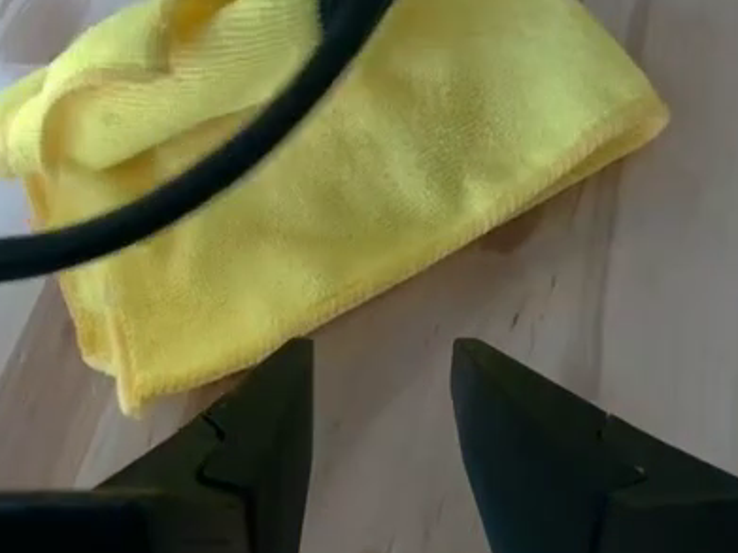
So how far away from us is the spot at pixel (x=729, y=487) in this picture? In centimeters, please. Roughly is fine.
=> 6 cm
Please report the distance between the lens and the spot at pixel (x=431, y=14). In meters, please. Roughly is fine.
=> 0.20 m
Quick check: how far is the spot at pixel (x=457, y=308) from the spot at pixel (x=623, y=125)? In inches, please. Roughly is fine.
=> 3 in
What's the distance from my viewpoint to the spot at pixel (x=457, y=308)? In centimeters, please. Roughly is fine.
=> 19 cm
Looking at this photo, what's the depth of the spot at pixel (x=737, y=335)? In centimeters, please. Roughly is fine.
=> 17 cm
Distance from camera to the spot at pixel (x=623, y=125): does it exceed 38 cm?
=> No
